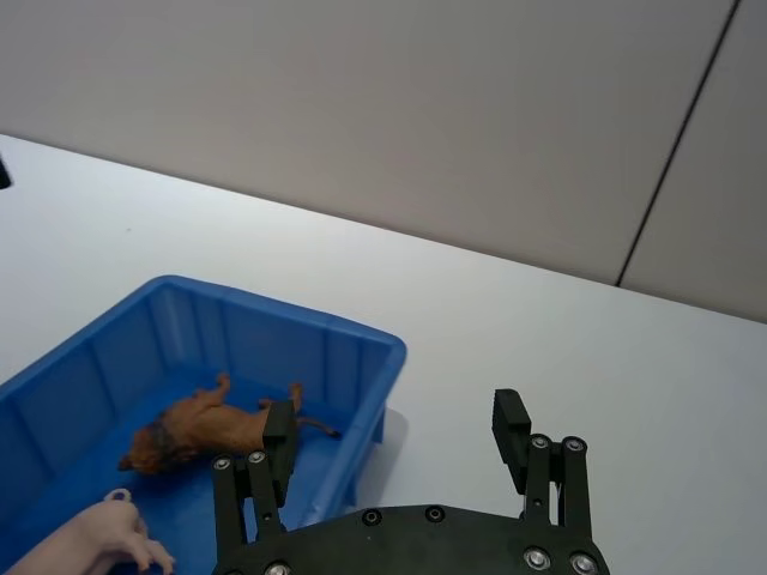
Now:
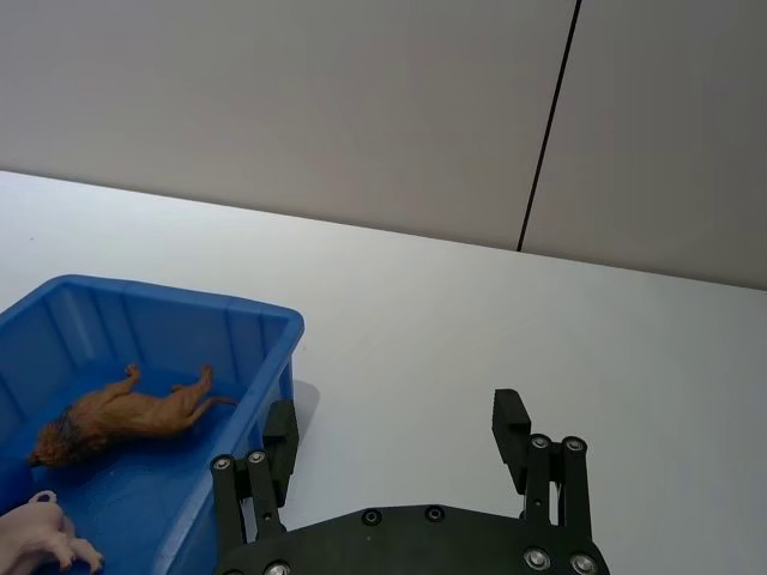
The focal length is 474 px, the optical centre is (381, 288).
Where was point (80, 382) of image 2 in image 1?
[170, 384]
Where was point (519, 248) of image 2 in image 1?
[618, 283]
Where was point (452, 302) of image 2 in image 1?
[549, 338]
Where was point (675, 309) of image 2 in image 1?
out of view
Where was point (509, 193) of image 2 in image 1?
[619, 224]
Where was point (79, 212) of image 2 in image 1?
[174, 207]
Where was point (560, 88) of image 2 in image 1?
[695, 114]
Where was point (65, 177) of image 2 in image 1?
[162, 171]
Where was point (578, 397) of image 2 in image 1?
[697, 464]
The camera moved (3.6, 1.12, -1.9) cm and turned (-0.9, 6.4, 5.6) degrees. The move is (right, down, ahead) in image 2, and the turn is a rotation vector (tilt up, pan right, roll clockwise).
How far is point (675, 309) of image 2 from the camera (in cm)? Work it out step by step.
Match in image 1: out of view, so can't triangulate
Estimated depth ~ 44.3 cm
